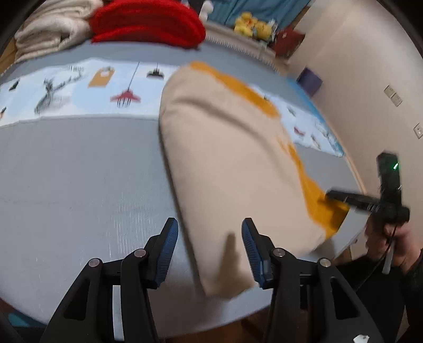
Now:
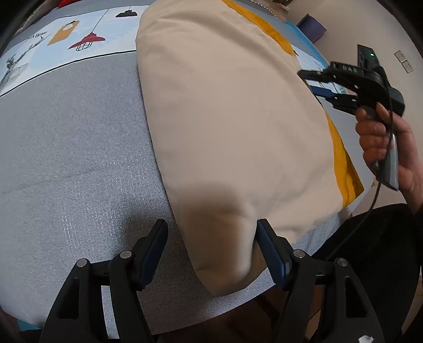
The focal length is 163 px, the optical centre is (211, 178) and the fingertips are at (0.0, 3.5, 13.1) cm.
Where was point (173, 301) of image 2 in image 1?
[181, 309]
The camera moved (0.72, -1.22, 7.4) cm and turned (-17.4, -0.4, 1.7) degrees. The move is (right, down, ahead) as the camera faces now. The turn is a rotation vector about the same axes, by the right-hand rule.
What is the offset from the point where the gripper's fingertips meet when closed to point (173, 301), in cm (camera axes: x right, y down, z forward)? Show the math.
In image 1: (181, 309)
Lens distortion: too large to triangulate
Depth by eye ≈ 12.9 cm
Right of the camera ≈ -3.8 cm
Down from the camera ≈ 12.7 cm
Offset = (right, down, depth) - fingertips = (-3.8, 12.7, 12.9) - (0.0, 3.5, 13.1) = (-3.8, 9.2, -0.2) cm
Would closing now pinch that exact spot? no
